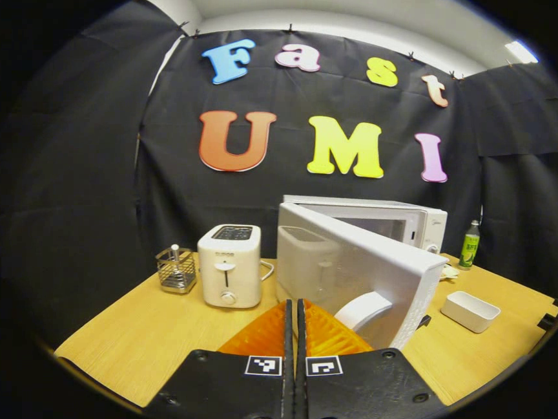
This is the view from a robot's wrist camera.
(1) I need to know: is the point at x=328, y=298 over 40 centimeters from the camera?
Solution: no
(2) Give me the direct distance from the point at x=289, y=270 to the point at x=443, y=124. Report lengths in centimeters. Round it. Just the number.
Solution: 112
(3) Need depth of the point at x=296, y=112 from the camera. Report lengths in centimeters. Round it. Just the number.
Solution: 75
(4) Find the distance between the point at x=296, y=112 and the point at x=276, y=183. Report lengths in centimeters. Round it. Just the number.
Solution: 34
